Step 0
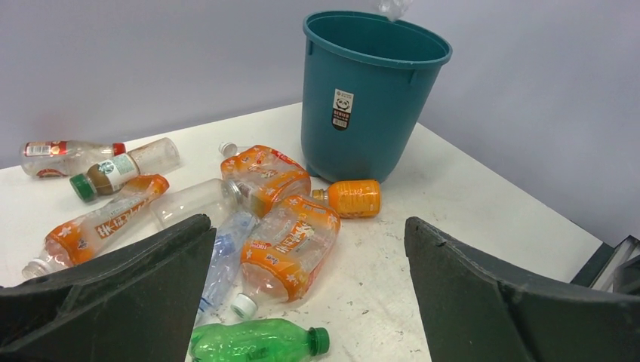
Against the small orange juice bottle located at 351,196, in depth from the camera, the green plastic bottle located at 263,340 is closer.
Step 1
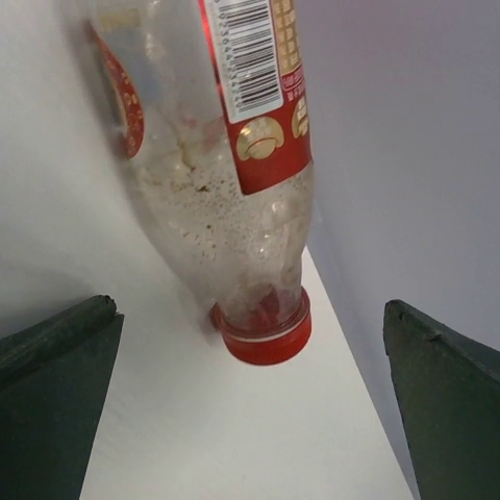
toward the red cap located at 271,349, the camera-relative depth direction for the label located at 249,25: farther
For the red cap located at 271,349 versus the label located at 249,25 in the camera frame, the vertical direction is down.
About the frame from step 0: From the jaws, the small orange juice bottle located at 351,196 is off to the right as seen in the photo.
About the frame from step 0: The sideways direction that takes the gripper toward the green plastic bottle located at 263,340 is left.
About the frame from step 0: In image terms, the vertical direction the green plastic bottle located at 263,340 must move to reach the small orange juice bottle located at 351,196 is up.
